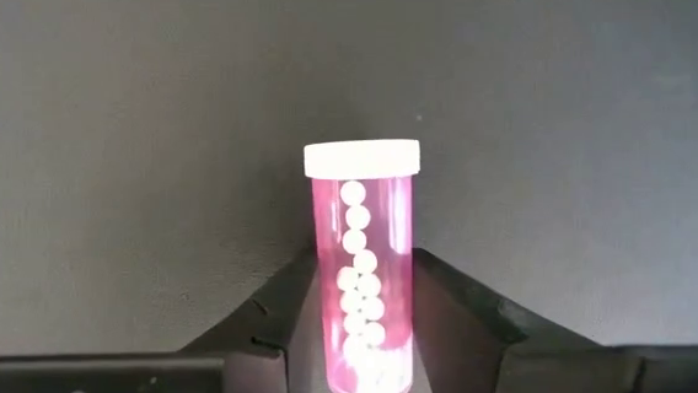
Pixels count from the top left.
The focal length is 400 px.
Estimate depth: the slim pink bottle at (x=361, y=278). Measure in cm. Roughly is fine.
9cm, roughly.
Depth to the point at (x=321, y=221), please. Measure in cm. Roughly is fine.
About 9cm.
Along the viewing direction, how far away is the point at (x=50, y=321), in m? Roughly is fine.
It's 0.10m away.
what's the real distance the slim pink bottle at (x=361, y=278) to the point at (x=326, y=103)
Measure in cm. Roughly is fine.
roughly 4cm
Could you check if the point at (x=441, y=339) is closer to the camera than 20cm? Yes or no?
Yes
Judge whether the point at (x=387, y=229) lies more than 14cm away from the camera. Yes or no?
No
